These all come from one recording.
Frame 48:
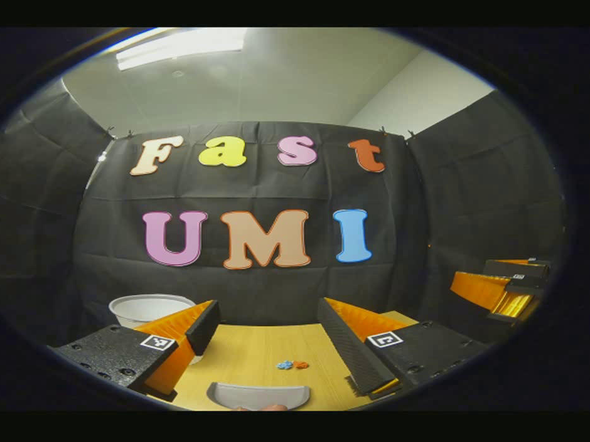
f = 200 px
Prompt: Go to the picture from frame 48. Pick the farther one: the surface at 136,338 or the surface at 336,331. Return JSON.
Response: {"estimate": "surface at 336,331"}

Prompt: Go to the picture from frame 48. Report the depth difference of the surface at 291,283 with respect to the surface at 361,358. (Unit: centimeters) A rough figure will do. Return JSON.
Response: {"estimate_cm": 58}

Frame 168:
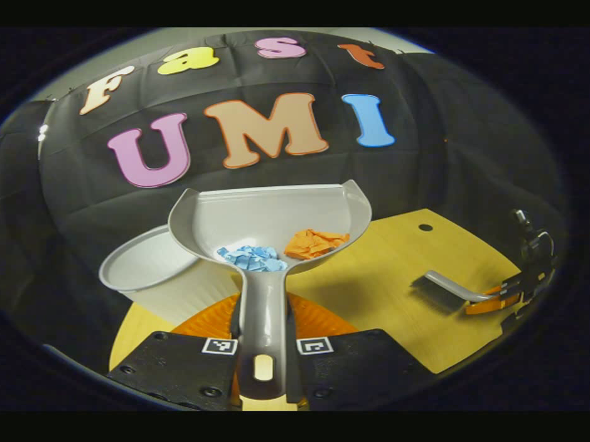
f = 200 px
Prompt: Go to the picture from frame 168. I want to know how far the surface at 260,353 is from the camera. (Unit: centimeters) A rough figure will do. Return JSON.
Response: {"estimate_cm": 9}

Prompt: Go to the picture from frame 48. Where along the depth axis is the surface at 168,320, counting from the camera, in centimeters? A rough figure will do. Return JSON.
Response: {"estimate_cm": 8}

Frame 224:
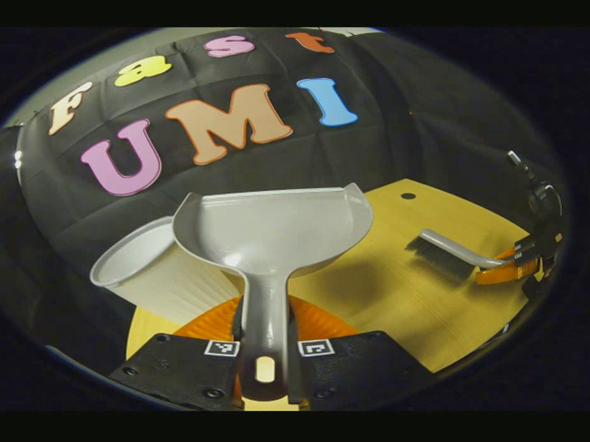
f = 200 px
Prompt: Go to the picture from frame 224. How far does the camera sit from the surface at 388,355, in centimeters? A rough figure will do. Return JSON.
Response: {"estimate_cm": 6}

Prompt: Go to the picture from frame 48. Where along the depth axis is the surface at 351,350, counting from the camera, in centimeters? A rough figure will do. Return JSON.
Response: {"estimate_cm": 8}

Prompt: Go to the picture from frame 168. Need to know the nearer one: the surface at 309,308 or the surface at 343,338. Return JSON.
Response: {"estimate": "surface at 343,338"}

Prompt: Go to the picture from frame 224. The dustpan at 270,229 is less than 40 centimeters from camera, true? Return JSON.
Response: {"estimate": true}

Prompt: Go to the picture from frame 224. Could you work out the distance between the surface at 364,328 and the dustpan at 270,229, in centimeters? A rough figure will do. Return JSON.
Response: {"estimate_cm": 24}

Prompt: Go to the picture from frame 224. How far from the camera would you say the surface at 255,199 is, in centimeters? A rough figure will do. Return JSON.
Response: {"estimate_cm": 22}

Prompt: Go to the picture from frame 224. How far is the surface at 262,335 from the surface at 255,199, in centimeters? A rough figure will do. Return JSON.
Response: {"estimate_cm": 16}

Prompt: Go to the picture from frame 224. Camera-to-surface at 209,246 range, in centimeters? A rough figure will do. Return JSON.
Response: {"estimate_cm": 18}

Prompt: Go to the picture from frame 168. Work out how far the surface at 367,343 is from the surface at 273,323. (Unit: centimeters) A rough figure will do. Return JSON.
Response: {"estimate_cm": 6}

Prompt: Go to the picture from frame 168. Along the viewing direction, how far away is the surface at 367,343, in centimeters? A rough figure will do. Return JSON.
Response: {"estimate_cm": 7}

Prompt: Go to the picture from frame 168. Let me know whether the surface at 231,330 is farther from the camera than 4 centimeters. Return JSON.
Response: {"estimate": true}

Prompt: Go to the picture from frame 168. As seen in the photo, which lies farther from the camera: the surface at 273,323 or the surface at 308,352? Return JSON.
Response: {"estimate": "surface at 273,323"}

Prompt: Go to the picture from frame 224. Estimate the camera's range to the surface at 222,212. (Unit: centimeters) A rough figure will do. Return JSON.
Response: {"estimate_cm": 21}

